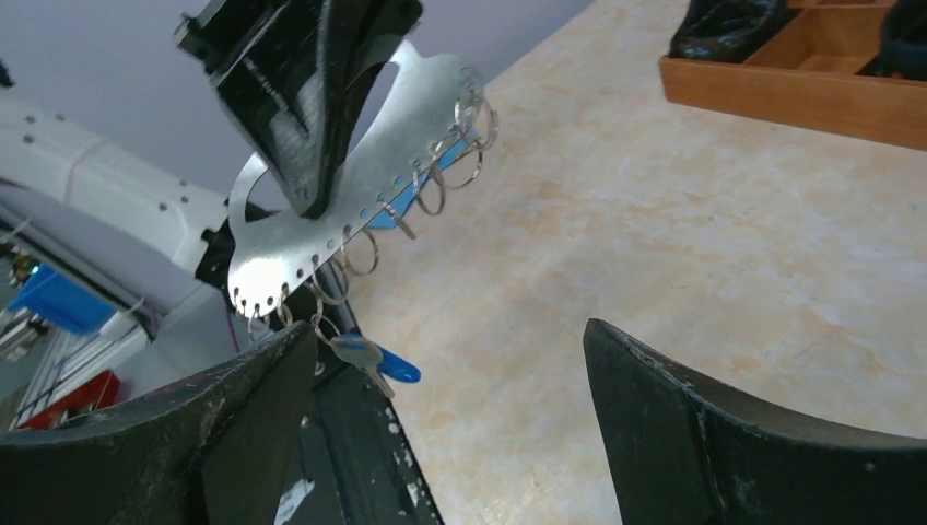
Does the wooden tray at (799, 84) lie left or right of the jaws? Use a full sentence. With the gripper as reference, the wooden tray sits to the right.
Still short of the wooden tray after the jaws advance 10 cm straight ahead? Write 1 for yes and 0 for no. 1
